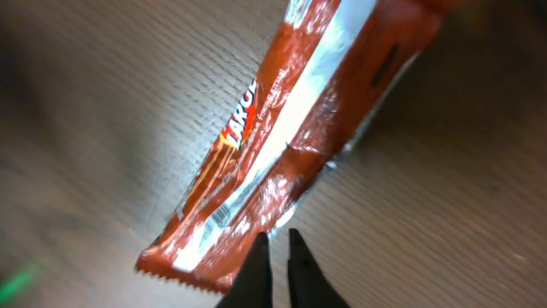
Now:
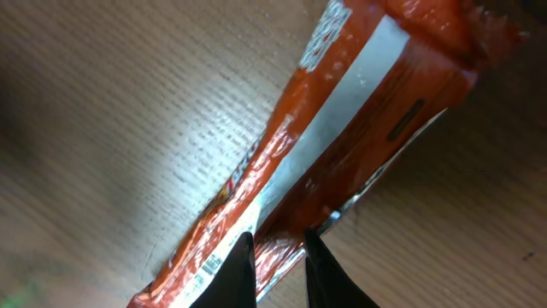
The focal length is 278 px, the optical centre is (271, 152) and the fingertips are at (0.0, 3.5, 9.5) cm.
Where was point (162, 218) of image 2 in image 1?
[164, 169]
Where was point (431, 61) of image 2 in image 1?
[401, 8]
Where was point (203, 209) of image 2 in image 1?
[203, 158]
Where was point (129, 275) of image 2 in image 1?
[136, 226]
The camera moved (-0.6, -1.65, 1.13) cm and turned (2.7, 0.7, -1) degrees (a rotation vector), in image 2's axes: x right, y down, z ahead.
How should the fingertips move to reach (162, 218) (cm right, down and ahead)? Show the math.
In image 1: (164, 169)
Lens distortion: small
With the camera's turn undone = (164, 169) rotated by (-2.7, -0.7, 1) degrees = (159, 180)
Parallax in y = 180 - 218 = -38 px
Pixels from centre = 180 - 152 = 28 px
Depth = (focal length × move down - pixels from centre × move ahead) / parallax = (278 × (-1.65) - 28 × 1.13) / (-38) = (-458.7 - 31.64) / (-38) = -490.34 / (-38) = 12.9 cm
Right of the camera = (x - centre x) × depth / focal length = (162 - 271) × 12.9 / 278 = -5.1 cm
Down from the camera = (y - centre y) × depth / focal length = (218 - 152) × 12.9 / 278 = 3.1 cm
From the fingertips = (right, down, depth) - fingertips = (-5.1, 3.1, 12.9) - (0.0, 3.5, 9.5) = (-5.1, -0.4, 3.4) cm
Would the fingertips close on that exact spot? no
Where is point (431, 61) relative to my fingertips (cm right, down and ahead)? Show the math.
In image 1: (401, 8)
Lens distortion: small
With the camera's turn undone = (401, 8) rotated by (-2.7, -0.7, 1) degrees = (396, 27)
Parallax in x = 396 - 431 = -35 px
Pixels from centre = 396 - 271 = 125 px
Depth = (focal length × move right - pixels from centre × move ahead) / parallax = (278 × (-0.6) - 125 × 1.13) / (-35) = (-166.8 - 141.25) / (-35) = -308.05 / (-35) = 8.8 cm
Right of the camera = (x - centre x) × depth / focal length = (431 - 271) × 8.8 / 278 = 5.1 cm
Down from the camera = (y - centre y) × depth / focal length = (61 - 152) × 8.8 / 278 = -2.9 cm
From the fingertips = (right, down, depth) - fingertips = (5.1, -2.9, 8.8) - (0.0, 3.5, 9.5) = (5.1, -6.4, -0.7) cm
Would the fingertips close on that exact spot? no
